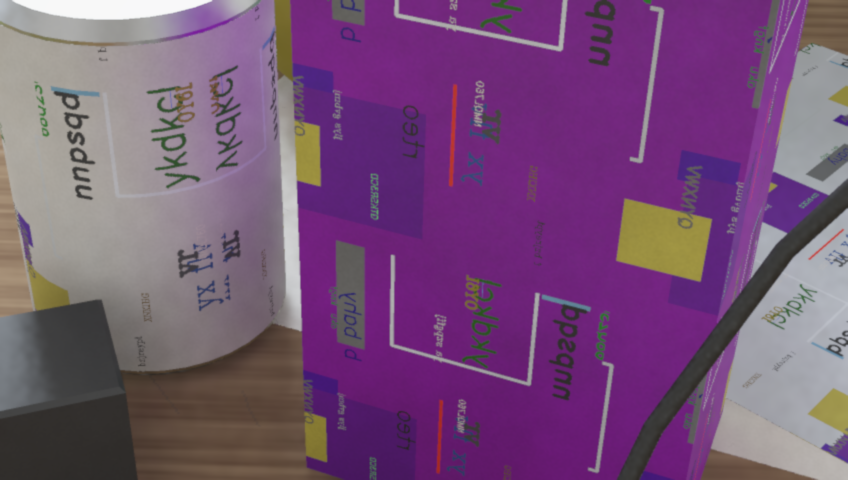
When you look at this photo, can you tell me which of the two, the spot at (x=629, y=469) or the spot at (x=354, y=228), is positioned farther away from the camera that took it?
spot at (x=354, y=228)
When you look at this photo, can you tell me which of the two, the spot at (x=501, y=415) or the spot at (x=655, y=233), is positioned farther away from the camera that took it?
spot at (x=501, y=415)
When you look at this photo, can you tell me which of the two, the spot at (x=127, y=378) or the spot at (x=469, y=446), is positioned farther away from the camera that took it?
spot at (x=127, y=378)
